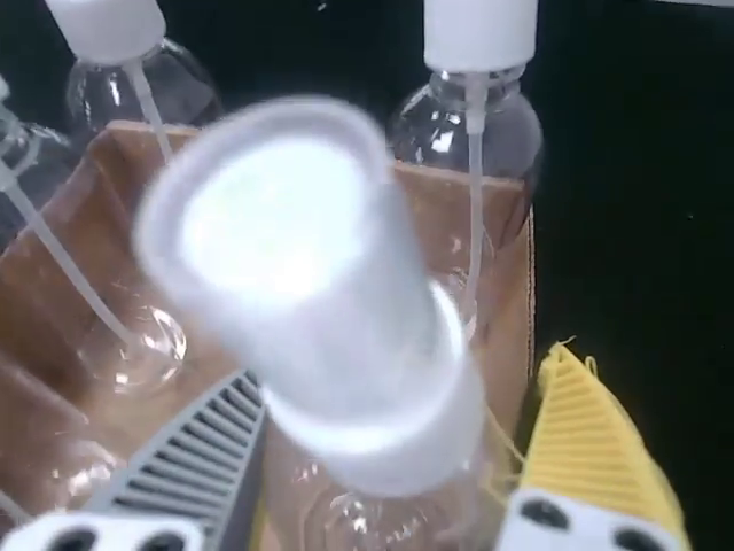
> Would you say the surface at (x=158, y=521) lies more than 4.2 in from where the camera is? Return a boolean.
false
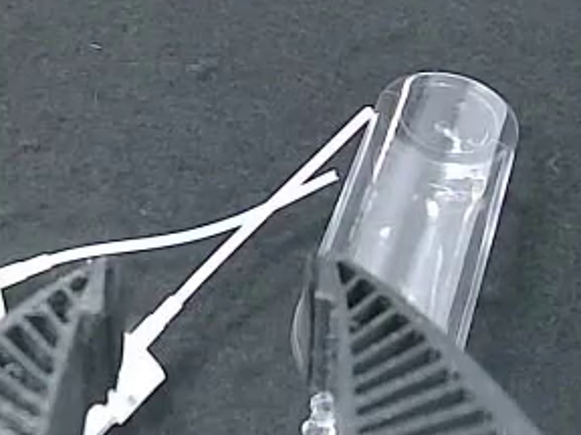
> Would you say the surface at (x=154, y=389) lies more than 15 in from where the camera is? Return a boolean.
false
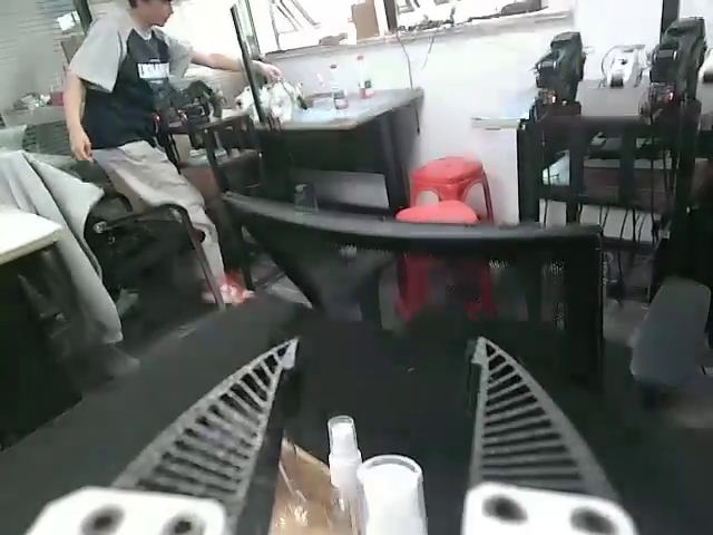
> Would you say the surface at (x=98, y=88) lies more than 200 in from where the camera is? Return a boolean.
false
